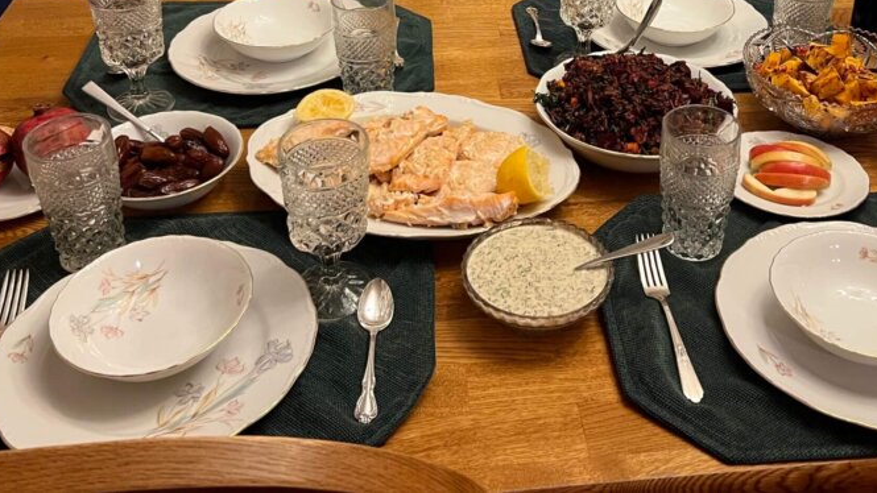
The crystal wine glass near (x=327, y=207) has a width of 6.7 cm.
Physically, the white bowl with floral pattern near (x=152, y=309) is about 17.1 cm in length.
The actual length of the crystal wine glass near (x=327, y=207) is close to 17.0 cm.
The distance separating the crystal wine glass near (x=327, y=207) and the white bowl with floral pattern near (x=152, y=309) is roughly 16.7 cm.
